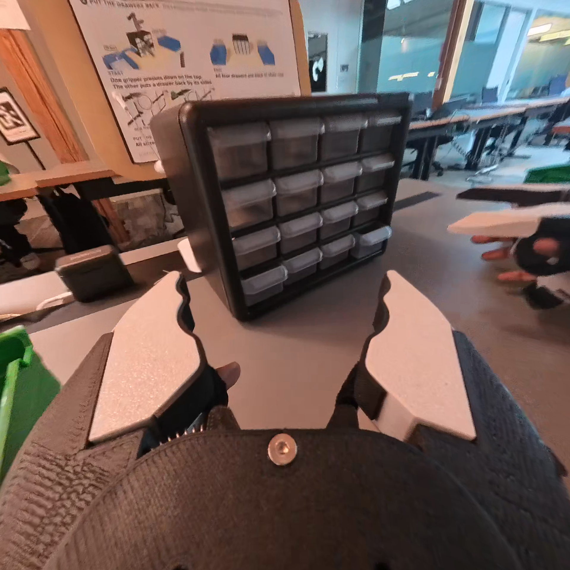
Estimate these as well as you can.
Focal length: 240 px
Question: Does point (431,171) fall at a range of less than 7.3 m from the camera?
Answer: yes

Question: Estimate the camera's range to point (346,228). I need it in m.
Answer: 0.33 m, roughly.

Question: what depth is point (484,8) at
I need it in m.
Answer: About 4.41 m.

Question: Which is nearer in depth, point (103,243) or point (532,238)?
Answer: Point (532,238) sits closer.

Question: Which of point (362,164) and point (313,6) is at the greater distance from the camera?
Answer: That would be point (313,6).

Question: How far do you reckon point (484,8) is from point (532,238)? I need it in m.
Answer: roughly 7.46 m

